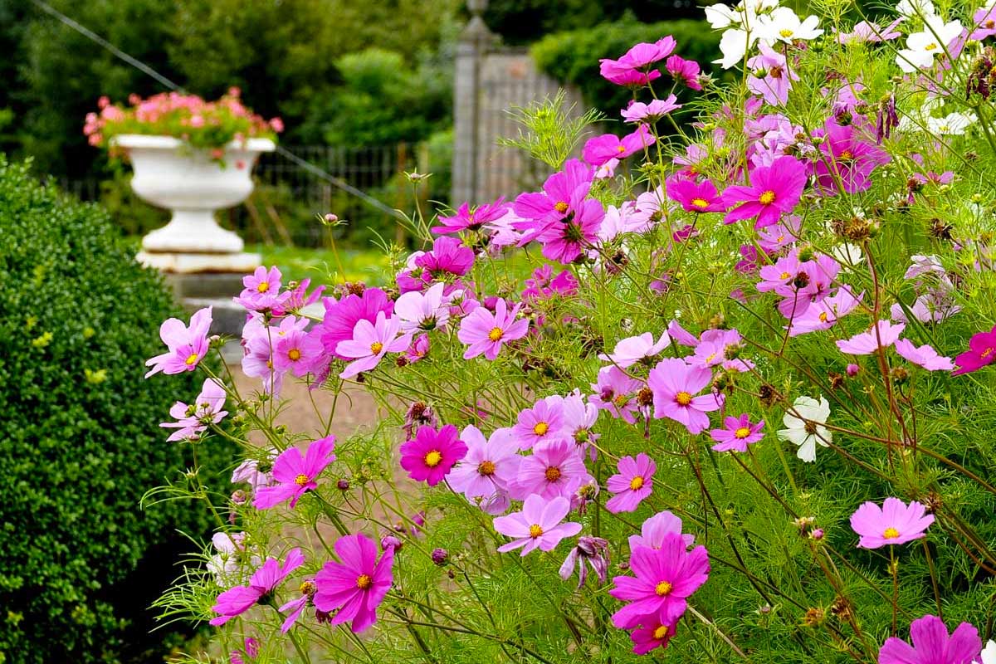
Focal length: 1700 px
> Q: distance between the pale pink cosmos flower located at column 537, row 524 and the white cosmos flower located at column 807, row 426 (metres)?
0.25 m
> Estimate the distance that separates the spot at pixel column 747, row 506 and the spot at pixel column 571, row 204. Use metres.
0.34 m
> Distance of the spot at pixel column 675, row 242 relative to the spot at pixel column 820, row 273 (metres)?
0.21 m
